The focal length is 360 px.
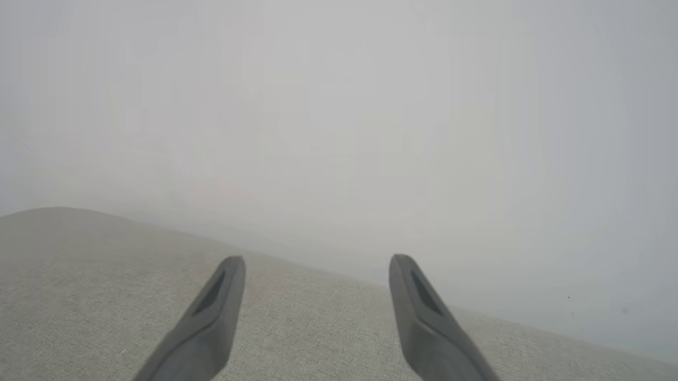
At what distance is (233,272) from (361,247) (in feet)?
1.46

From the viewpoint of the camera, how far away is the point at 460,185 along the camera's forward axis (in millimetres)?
464

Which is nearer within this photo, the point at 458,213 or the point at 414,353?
the point at 414,353

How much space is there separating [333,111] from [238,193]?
0.677ft

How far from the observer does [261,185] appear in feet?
1.79

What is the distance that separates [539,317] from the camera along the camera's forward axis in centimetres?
49.2

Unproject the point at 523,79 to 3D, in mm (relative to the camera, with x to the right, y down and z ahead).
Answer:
(199, -120, 407)

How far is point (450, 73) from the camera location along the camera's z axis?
42.4cm

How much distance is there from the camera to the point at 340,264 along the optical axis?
54.9cm

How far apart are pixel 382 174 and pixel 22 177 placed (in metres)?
0.77

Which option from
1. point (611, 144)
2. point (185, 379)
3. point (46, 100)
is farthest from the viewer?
point (46, 100)

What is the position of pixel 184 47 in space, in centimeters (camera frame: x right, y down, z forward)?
(-22.3, -20.6, 50.6)

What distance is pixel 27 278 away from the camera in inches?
13.18

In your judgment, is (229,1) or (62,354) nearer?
(62,354)

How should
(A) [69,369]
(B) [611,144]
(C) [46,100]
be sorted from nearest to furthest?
(A) [69,369]
(B) [611,144]
(C) [46,100]

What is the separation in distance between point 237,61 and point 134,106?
8.38 inches

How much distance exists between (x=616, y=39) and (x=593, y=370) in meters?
0.31

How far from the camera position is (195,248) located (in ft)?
1.37

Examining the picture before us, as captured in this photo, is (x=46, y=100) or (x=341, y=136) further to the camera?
(x=46, y=100)

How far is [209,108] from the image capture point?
527mm

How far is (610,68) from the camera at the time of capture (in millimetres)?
383

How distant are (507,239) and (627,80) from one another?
0.21 m

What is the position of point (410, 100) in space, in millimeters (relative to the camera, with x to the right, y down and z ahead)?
(85, -108, 446)
